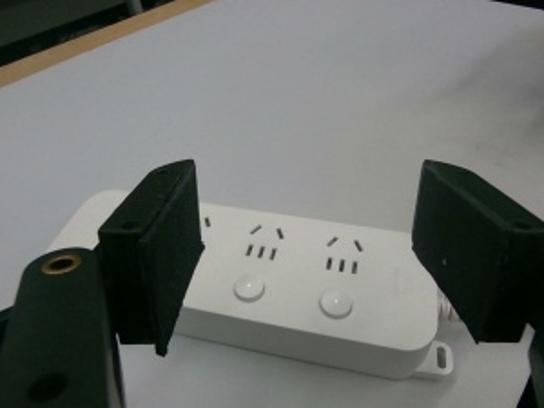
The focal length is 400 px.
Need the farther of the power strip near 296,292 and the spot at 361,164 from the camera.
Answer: I think the spot at 361,164.
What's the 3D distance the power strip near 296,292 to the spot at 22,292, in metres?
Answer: About 0.136 metres.
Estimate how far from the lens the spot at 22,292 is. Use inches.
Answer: Maybe 2.6 inches.
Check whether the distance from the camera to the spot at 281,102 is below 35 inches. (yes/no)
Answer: Yes
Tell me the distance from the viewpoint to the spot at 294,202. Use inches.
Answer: Depth: 10.8 inches.
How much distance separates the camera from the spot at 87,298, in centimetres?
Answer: Around 6.5 centimetres.
